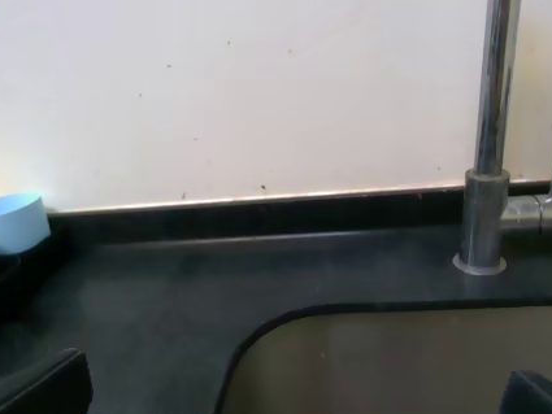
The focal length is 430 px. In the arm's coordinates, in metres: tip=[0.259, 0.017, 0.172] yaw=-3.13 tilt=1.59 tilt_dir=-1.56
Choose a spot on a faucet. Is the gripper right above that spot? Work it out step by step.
Faucet: pixel (495, 212)
Where the gripper would land: below the image
Gap right in the image ≈ 0.160 m
Gap up in the image ≈ 0.278 m
Image right, in the arm's axes = (cos(yaw), sin(yaw)) = (cos(-3.13), sin(-3.13)) = (-1.000, -0.012)
Image up, in the arm's axes = (-sin(yaw), cos(yaw)) = (0.012, -1.000)
Move = gap right × image right + gap up × image up = 0.160 × (-1.000, -0.012) + 0.278 × (0.012, -1.000) = (-0.157, -0.280) m
Goal = tip + move = (0.259, 0.017) + (-0.157, -0.280) = (0.102, -0.263) m
Length of the move = √((-0.157)² + (-0.280)²) = 0.321 m
Lined up (within 0.02 m)? 0.321 ≥ 0.02, so no
